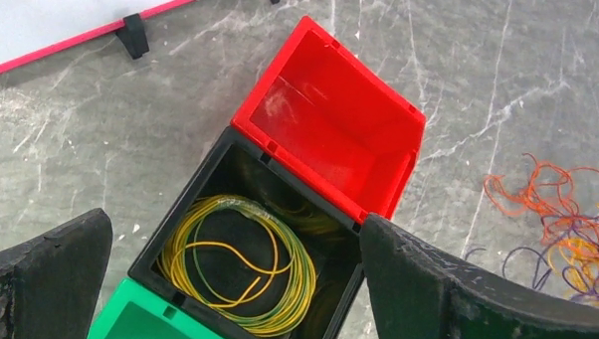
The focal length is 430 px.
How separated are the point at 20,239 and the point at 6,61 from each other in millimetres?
128

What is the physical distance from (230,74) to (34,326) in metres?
0.327

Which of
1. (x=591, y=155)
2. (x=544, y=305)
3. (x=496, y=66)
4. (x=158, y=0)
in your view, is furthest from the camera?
(x=591, y=155)

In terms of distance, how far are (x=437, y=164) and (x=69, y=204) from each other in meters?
0.378

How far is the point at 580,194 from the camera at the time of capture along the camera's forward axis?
24.19 inches

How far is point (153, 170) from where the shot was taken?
1.120ft

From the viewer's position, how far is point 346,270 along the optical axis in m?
0.370

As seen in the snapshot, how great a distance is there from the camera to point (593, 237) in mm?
608

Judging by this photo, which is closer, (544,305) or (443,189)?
(544,305)

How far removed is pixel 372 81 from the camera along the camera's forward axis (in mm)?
370

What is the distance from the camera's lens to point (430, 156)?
1.622 ft

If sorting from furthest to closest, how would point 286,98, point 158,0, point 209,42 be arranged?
point 286,98
point 209,42
point 158,0

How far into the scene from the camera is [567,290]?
1.844 feet

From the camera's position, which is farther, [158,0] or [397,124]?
[397,124]

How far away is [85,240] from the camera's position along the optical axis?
11.8cm

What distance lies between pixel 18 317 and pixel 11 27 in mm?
274

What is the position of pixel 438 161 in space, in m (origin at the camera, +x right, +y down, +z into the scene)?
(0.153, -0.009, 0.498)

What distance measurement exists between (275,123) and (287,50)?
8.7 cm

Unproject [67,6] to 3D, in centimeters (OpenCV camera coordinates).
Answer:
(-17.0, -11.9, 29.4)

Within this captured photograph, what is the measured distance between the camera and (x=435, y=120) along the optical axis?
0.509 meters

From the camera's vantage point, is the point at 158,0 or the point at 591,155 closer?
the point at 158,0

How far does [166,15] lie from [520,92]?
1.533ft

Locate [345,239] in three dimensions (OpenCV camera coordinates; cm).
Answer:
(3.6, 5.5, 34.7)
